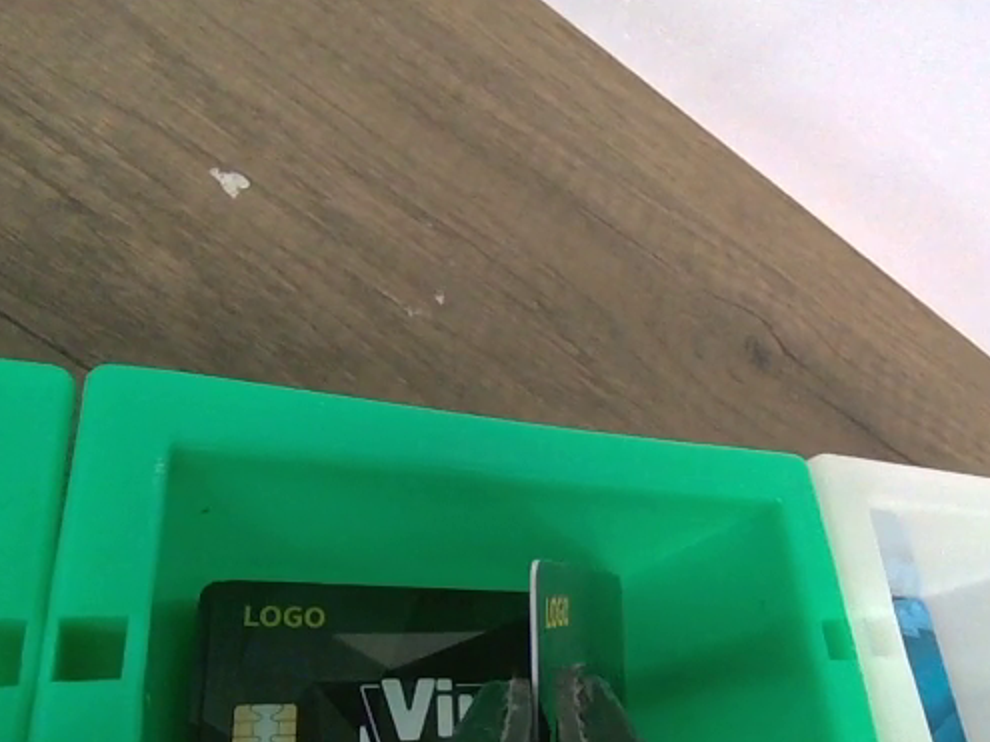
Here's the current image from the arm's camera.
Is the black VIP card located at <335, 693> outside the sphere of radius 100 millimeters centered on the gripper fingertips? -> No
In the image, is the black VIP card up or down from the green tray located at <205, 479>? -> Down
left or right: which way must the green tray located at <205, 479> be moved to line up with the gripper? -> Right
